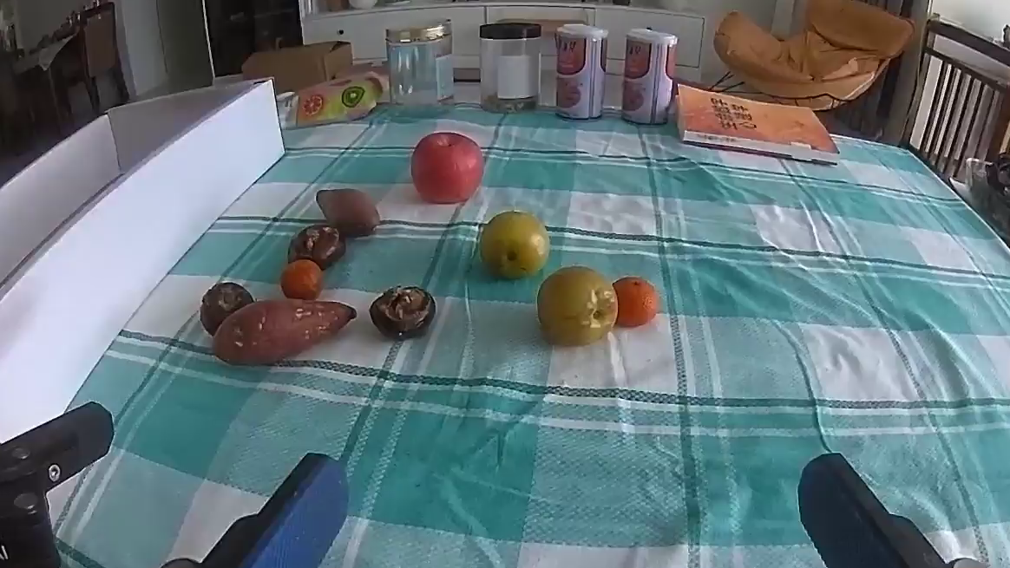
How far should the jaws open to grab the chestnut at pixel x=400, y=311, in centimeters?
The chestnut at pixel x=400, y=311: about 4.1 centimeters.
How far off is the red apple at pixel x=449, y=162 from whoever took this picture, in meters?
Approximately 0.444 meters.
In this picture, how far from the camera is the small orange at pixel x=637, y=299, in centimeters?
Roughly 34.1 centimeters from the viewpoint.
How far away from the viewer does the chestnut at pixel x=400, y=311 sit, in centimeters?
31.4 centimeters.
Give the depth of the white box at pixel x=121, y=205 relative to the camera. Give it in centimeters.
Its depth is about 30.4 centimeters.
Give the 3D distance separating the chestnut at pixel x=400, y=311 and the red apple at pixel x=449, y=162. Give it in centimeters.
Looks like 18.2 centimeters.
